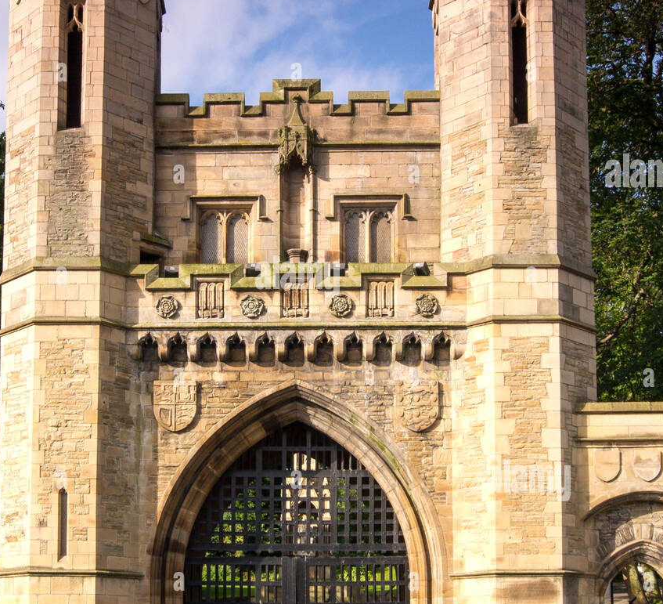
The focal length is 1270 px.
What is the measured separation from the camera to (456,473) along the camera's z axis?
20.4 m

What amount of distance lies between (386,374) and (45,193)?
6.30 m

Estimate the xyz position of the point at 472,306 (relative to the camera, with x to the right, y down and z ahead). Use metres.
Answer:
(2.28, 0.08, 20.69)

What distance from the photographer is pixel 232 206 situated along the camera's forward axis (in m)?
22.5

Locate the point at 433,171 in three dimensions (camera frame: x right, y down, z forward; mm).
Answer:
(1790, -2301, 22453)

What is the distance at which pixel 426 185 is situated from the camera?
22447 millimetres

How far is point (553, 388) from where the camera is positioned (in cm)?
2003

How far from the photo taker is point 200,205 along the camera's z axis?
22.4 m

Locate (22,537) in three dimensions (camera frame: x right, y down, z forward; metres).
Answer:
(-4.80, 3.64, 19.57)

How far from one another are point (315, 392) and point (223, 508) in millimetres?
2485

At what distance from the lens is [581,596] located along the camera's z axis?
19.7 metres

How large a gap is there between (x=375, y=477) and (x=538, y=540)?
2.87 meters

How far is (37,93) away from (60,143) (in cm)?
98

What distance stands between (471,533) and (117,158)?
8.43 meters

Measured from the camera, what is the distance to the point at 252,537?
72.4 feet

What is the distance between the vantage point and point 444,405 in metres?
20.7

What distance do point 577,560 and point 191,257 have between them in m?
8.22

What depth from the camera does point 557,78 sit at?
69.9ft
